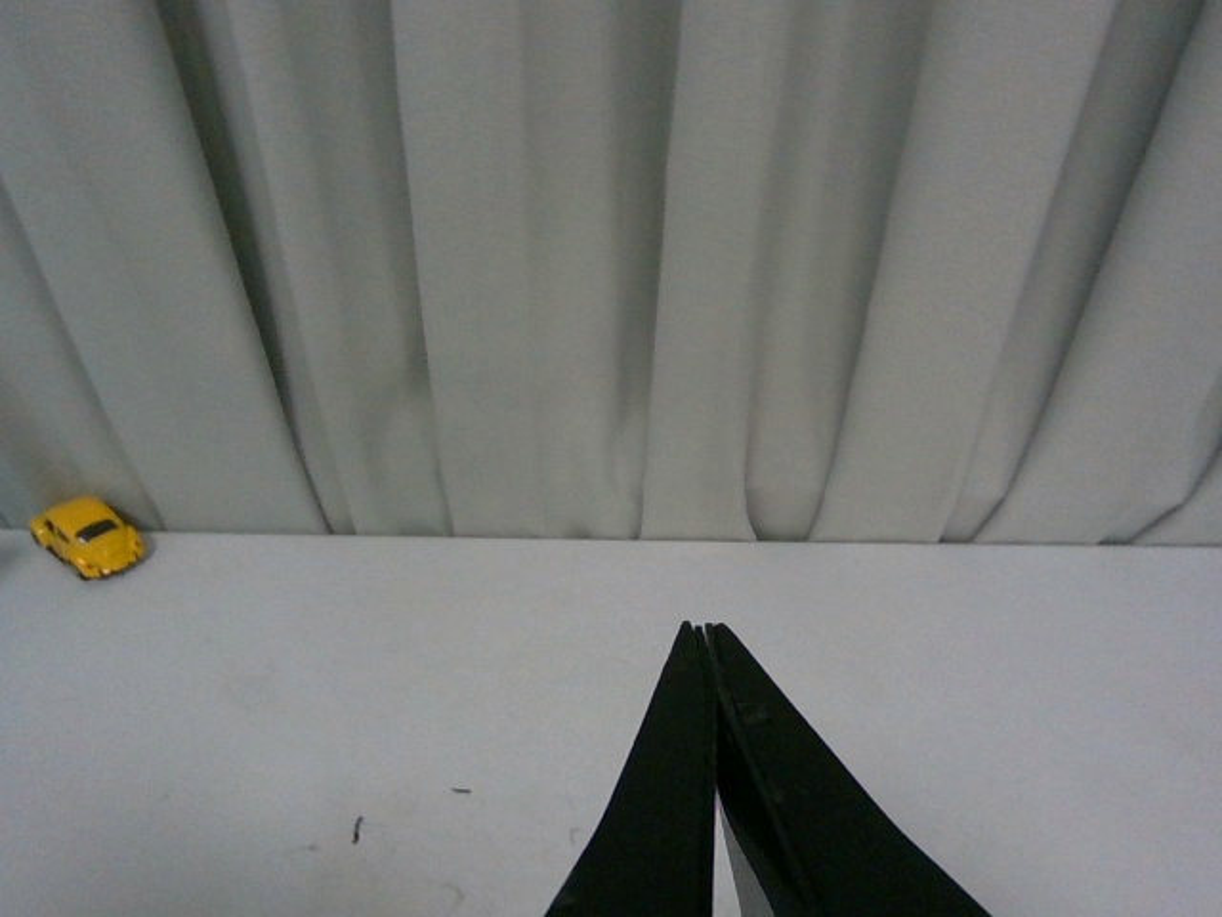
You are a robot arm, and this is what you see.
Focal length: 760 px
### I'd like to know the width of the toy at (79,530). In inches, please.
2 in.

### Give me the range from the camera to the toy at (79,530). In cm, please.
55 cm.

